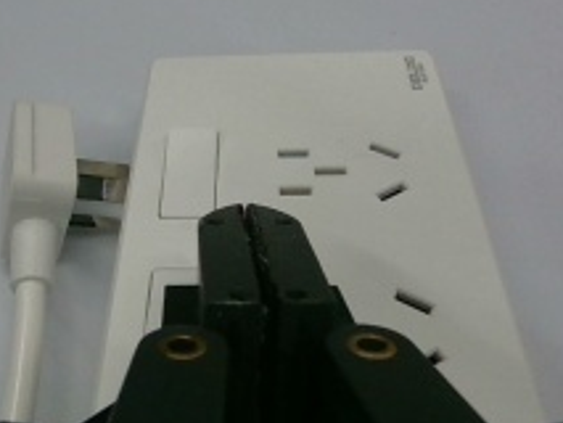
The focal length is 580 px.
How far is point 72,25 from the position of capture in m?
0.230

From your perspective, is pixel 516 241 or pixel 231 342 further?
pixel 516 241

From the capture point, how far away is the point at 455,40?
0.224 m

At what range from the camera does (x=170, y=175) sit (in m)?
0.146

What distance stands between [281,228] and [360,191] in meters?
0.055

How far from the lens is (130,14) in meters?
0.235

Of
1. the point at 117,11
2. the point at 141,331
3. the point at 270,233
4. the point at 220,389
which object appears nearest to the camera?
the point at 220,389

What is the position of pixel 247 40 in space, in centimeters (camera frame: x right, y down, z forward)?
(-1.4, -6.6, 22.4)

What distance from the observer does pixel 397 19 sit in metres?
0.232

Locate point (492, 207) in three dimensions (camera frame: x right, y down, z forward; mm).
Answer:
(60, -1, 176)

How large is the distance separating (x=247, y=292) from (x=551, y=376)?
99 millimetres

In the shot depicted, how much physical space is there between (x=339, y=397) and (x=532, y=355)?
0.320ft

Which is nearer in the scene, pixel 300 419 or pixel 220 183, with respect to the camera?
pixel 300 419

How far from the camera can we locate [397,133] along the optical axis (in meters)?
0.158

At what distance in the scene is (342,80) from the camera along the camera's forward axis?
0.171 meters

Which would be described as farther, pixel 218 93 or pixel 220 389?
pixel 218 93

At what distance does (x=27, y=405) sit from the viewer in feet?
0.371

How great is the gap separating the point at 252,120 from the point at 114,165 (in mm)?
44

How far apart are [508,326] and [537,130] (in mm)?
93

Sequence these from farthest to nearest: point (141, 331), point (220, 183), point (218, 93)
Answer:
point (218, 93) > point (220, 183) > point (141, 331)

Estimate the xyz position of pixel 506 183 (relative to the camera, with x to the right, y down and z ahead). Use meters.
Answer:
(0.065, -0.008, 0.182)

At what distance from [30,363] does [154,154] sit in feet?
0.204

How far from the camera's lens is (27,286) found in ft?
0.420
